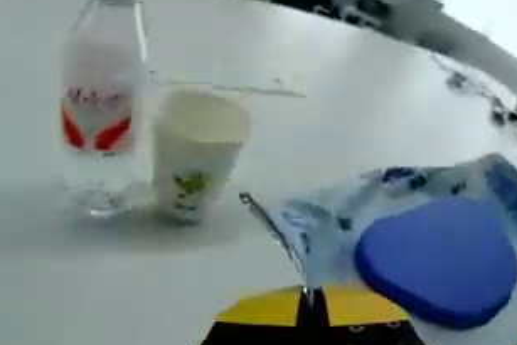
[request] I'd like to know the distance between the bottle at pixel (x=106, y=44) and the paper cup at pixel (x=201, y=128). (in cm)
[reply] 9.2 cm
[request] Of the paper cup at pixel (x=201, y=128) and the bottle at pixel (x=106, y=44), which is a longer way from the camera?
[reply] the paper cup
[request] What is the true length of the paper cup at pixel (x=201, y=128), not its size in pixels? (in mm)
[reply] 98 mm
